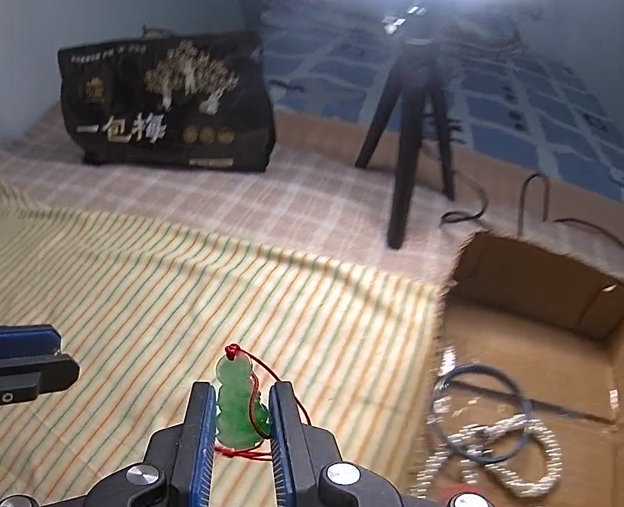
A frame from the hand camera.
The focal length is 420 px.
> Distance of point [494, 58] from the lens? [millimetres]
It's roughly 933 mm from the lens.
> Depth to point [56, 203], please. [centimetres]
38.0 cm, roughly.
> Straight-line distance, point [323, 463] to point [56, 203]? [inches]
Estimated: 16.3 in.
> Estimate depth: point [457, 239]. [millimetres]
Point [457, 239] sits about 375 mm away.
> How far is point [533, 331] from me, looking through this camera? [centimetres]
28.8 cm.
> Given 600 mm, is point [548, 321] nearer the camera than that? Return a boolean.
True
